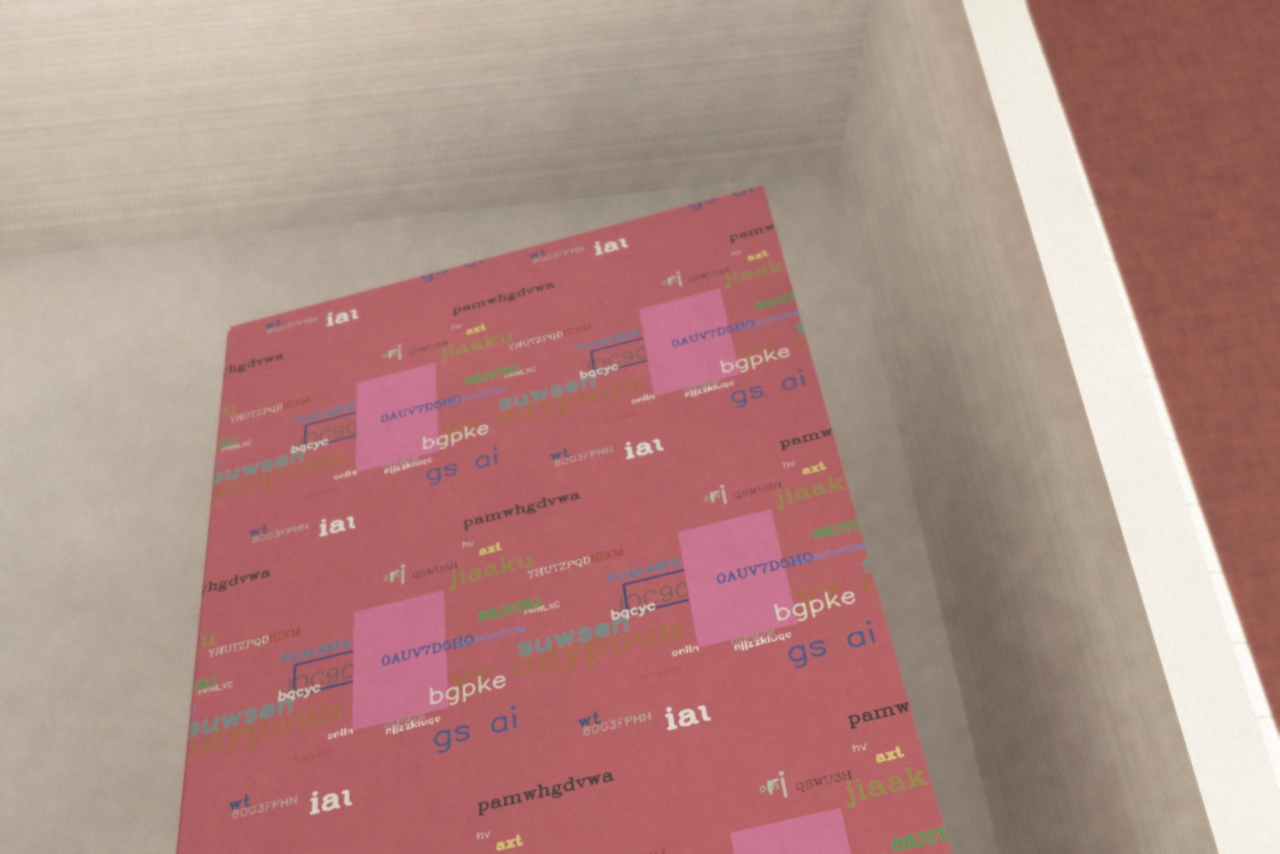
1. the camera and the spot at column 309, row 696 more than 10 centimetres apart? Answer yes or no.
Yes
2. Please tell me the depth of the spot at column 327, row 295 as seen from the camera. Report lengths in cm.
The spot at column 327, row 295 sits about 40.7 centimetres away.
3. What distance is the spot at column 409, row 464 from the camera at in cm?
The depth is 30.8 centimetres.
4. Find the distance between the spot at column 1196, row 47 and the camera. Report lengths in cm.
About 165.4 centimetres from the camera.
